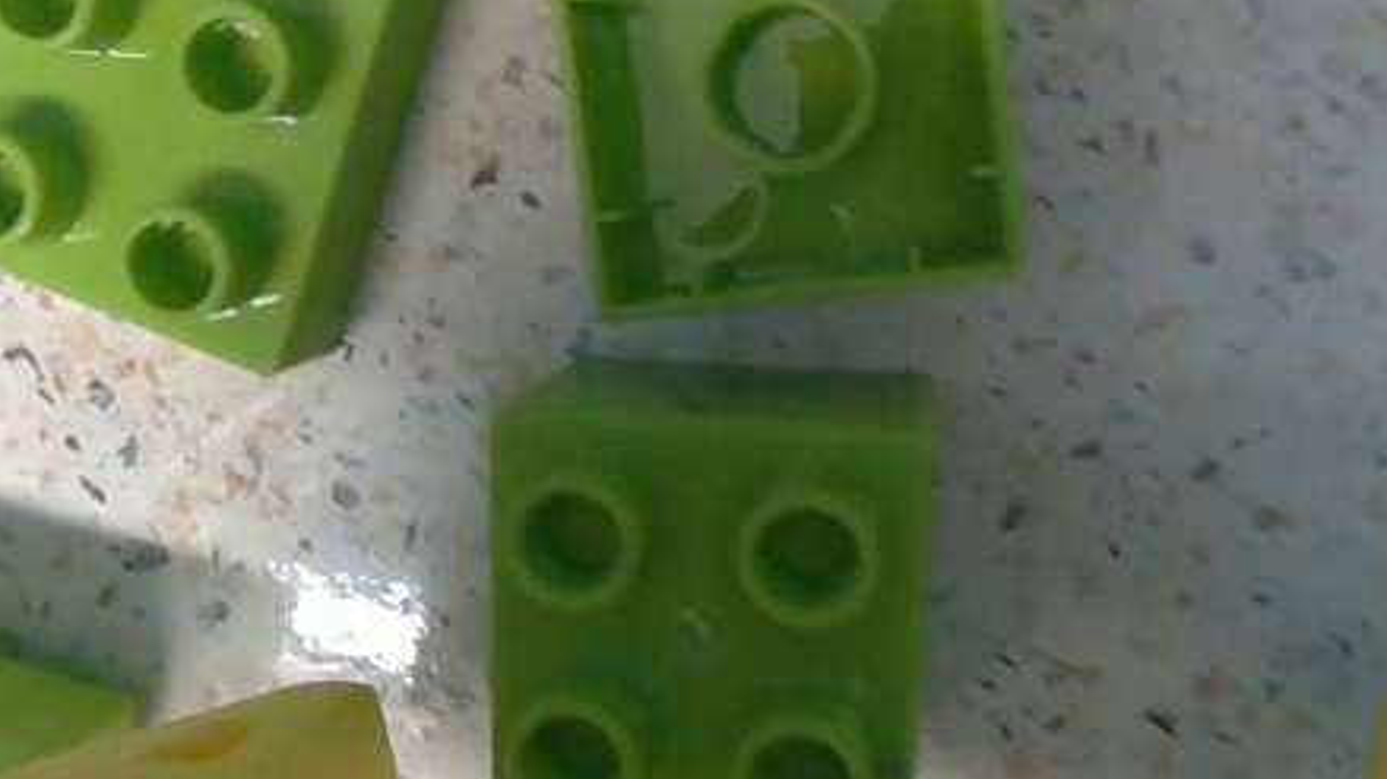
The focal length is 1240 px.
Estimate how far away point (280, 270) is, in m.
0.097
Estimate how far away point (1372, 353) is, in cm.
10.1
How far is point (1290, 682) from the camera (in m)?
0.105
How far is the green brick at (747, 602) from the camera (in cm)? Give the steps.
Actual span ≈ 3.1 cm
Endpoints: (497, 589), (923, 612)
Span in the image = √((923 − 497)² + (612 − 589)²) = 427 px
Distance = focal length × actual span ÷ span in the image = 1240 × 3.1 ÷ 427 = 9.0 cm
